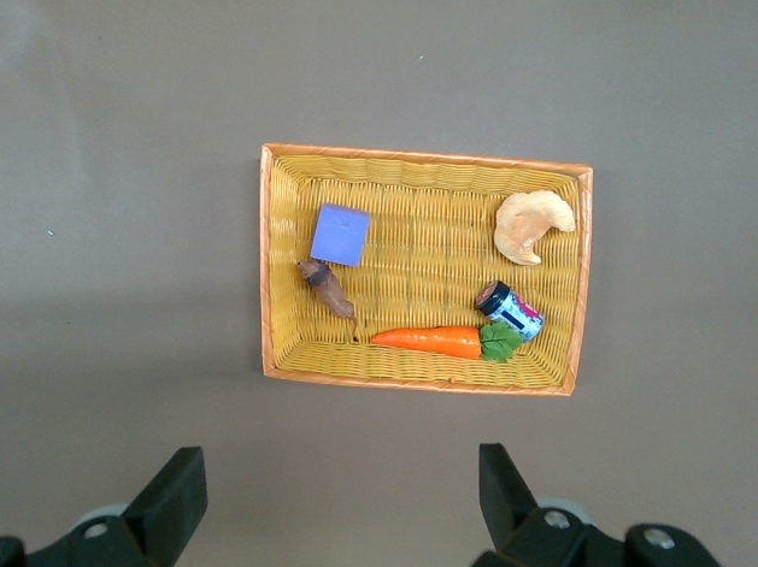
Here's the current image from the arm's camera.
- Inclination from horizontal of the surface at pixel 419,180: 63 deg
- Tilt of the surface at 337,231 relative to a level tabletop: 4 deg
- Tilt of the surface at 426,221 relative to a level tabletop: 3 deg
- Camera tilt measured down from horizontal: 83 deg
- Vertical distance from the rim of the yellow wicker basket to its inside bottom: 6.5 centimeters
